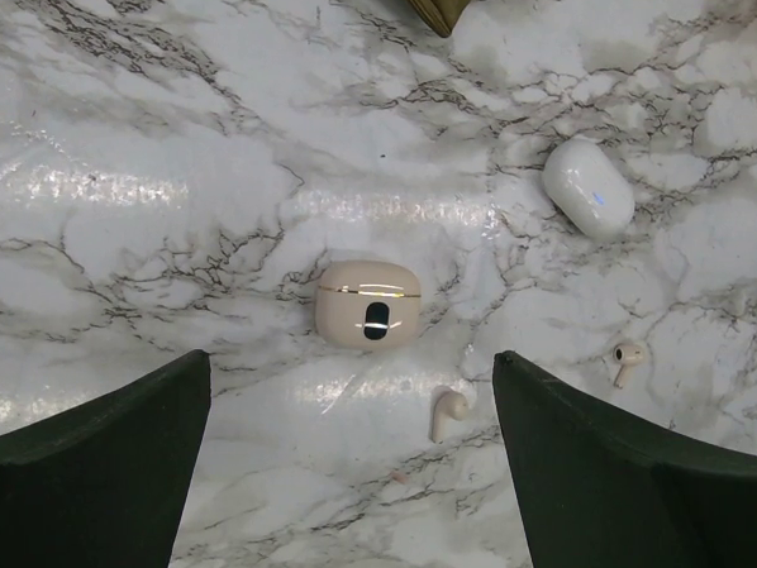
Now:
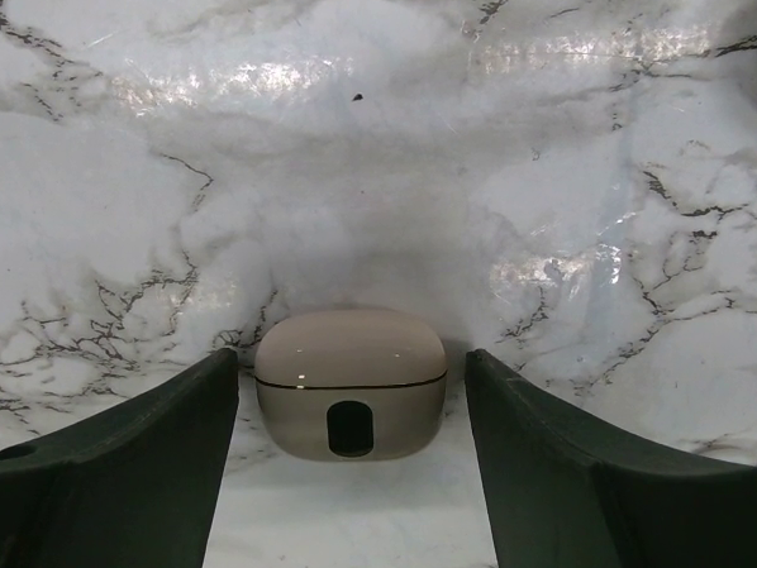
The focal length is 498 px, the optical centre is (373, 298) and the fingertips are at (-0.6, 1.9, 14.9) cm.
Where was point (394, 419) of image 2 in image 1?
[399, 315]
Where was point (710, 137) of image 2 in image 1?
[523, 202]
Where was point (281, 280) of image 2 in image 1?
[330, 244]
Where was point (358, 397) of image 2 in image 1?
[383, 300]
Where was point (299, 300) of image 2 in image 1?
[337, 257]
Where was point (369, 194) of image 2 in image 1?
[381, 204]
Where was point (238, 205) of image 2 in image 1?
[315, 198]
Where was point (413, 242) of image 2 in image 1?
[399, 233]
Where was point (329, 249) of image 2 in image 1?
[358, 230]
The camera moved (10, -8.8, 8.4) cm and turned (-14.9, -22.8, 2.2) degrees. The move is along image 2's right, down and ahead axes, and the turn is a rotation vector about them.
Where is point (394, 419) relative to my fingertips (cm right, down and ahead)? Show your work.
In image 1: (399, 315)
Lens distortion: small
Corrected for the turn = (399, 315) rotated by (14.9, 22.8, -2.2) degrees = (617, 171)
Shift in y = 171 − 419 = -248 px
Pixels from centre = 171 − 298 = -127 px
Depth = (focal length × move down − pixels from centre × move ahead) ÷ shift = (498 × (-8.8) − (-127) × 8.4) ÷ (-248) = (-4382.4 − (-1066.8)) ÷ (-248) = -3315.6 ÷ (-248) = 13.4 cm
Right of the camera = (x − centre x) × depth ÷ focal length = (394 − 373) × 13.4 ÷ 498 = 0.6 cm
Down from the camera = (y − centre y) × depth ÷ focal length = (419 − 298) × 13.4 ÷ 498 = 3.3 cm
Offset = (right, down, depth) − fingertips = (0.6, 3.3, 13.4) − (-0.6, 1.9, 14.9) = (1.2, 1.4, -1.5) cm
Between the fingers? yes
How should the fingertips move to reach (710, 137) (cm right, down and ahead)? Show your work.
In image 1: (523, 202)
Lens distortion: small
Corrected for the turn = (523, 202) rotated by (14.9, 22.8, -2.2) degrees = (811, -4)
Shift in y = -4 − 137 = -141 px
Pixels from centre = -4 − 298 = -302 px
Depth = (focal length × move down − pixels from centre × move ahead) ÷ shift = (498 × (-8.8) − (-302) × 8.4) ÷ (-141) = (-4382.4 − (-2536.8)) ÷ (-141) = -1845.6 ÷ (-141) = 13.1 cm
Right of the camera ≈ 9.1 cm
Down from the camera ≈ -4.3 cm
Offset = (right, down, depth) − fingertips = (9.1, -4.3, 13.1) − (-0.6, 1.9, 14.9) = (9.7, -6.2, -1.8) cm
Between the fingers? no
